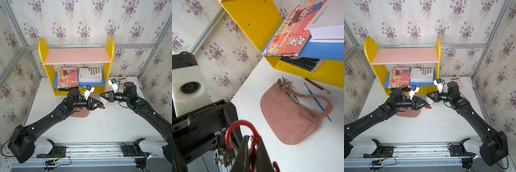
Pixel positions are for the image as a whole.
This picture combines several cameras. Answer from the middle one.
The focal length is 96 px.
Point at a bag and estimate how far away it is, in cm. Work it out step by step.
Location: (287, 119)
Opposite edges: (270, 86), (315, 131)
Span in the image = √((315 - 270)² + (131 - 86)²) = 64 px
True span ≈ 25.2 cm
Depth = focal length × true span / span in the image = 96 × 25.2 / 64 = 37.8 cm
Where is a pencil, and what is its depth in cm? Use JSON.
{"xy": [316, 85], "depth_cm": 36.4}
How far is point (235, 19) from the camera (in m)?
0.406
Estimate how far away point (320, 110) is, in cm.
32.1
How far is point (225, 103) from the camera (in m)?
0.172
